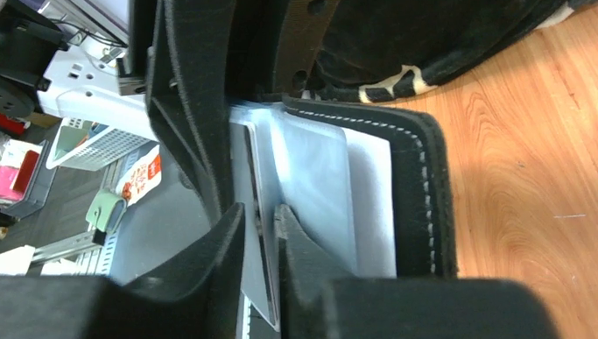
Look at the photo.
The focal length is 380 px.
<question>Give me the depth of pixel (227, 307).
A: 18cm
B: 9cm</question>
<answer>B</answer>
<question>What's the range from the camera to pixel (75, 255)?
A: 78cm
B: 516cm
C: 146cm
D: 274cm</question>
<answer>A</answer>
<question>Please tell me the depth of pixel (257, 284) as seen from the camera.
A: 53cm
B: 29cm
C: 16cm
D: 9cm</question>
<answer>C</answer>
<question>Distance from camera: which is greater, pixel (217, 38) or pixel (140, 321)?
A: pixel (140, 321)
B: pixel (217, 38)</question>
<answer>B</answer>
